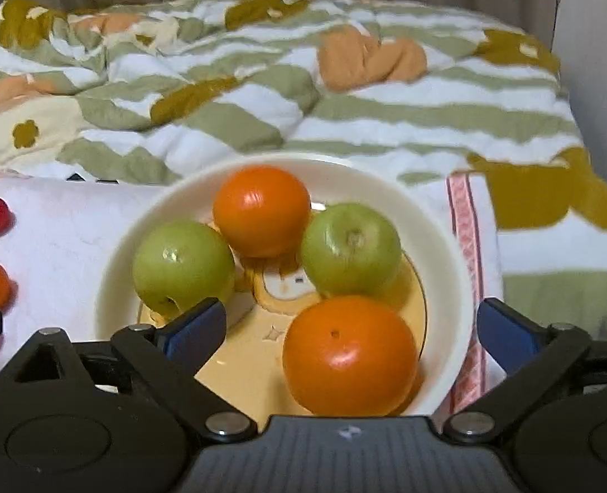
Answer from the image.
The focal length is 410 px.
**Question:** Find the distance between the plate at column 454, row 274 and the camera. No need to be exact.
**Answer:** 20 cm

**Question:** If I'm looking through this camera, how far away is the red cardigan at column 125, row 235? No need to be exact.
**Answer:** not found

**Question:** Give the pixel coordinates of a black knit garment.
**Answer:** not visible

